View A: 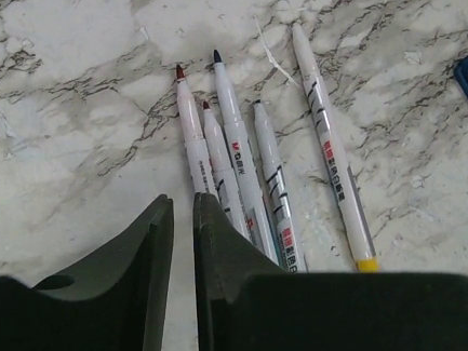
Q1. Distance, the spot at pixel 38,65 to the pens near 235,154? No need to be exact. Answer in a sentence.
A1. I'd say 0.10 meters.

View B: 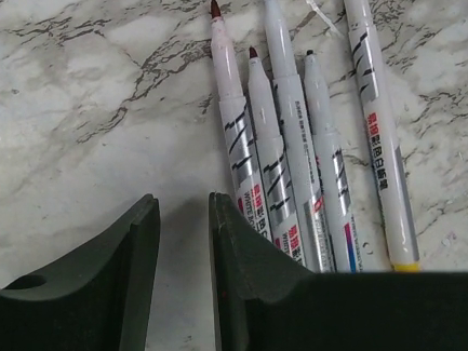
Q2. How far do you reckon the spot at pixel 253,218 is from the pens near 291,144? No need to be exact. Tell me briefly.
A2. ~0.03 meters

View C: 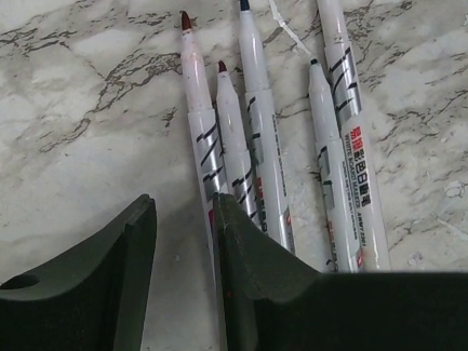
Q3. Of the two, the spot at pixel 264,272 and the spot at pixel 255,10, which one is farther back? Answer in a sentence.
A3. The spot at pixel 255,10 lies farther out.

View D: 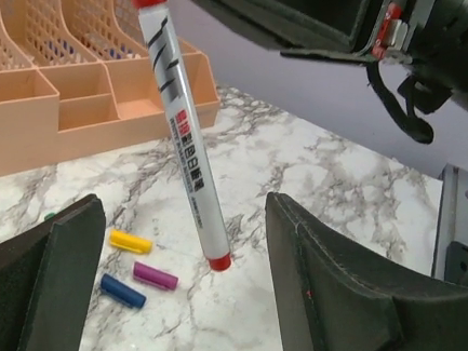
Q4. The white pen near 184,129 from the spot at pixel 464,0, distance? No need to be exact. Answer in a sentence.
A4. My estimate is 0.14 meters.

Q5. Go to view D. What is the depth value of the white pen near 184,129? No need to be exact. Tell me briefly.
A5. Close to 0.14 meters.

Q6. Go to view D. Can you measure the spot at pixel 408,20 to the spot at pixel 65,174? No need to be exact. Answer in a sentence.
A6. They're about 0.39 meters apart.

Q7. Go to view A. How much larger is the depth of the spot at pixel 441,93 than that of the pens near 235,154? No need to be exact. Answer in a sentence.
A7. The gap is 0.04 meters.

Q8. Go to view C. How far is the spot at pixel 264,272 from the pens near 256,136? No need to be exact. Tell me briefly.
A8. Roughly 0.08 meters in a straight line.

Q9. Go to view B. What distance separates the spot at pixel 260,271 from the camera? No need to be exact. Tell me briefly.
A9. Roughly 0.08 meters.

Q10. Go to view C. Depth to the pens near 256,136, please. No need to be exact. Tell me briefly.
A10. Close to 0.16 meters.

